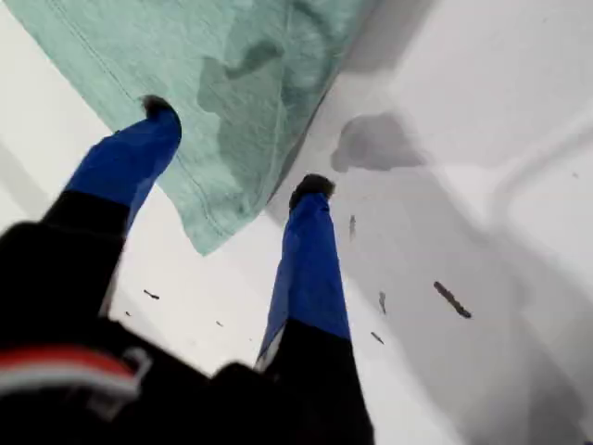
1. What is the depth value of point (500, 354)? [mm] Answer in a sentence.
The z-distance from the camera to point (500, 354) is 149 mm.
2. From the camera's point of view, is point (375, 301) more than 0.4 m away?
No.
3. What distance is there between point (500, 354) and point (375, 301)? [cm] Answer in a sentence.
Between point (500, 354) and point (375, 301), the distance is 4.3 cm.
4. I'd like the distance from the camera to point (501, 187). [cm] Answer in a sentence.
Seen from the camera, point (501, 187) lies at a depth of 12.2 cm.
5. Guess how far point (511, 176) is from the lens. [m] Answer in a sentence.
Point (511, 176) is at a depth of 0.120 m.
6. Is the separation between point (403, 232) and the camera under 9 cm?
No.
